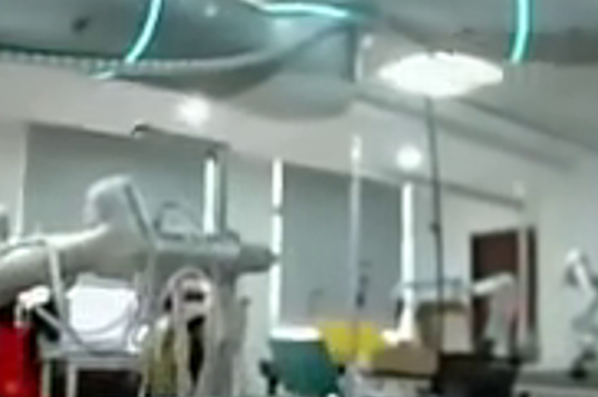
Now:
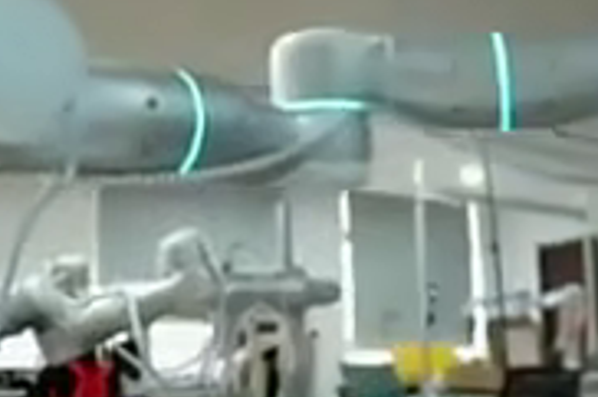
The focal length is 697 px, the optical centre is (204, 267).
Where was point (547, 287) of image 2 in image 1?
[478, 275]
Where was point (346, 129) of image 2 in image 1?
[330, 39]
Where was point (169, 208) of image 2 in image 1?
[101, 159]
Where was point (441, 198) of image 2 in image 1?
[378, 177]
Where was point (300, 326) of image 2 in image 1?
[231, 293]
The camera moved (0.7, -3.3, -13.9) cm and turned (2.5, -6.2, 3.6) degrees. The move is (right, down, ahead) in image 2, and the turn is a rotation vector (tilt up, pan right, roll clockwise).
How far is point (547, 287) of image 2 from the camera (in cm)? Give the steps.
Same point in image 1: (478, 275)
Lens distortion: too large to triangulate
Estimated depth ≈ 494.4 cm
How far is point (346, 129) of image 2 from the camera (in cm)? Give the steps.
Same point in image 1: (330, 39)
Lens distortion: too large to triangulate
Estimated depth ≈ 66.6 cm
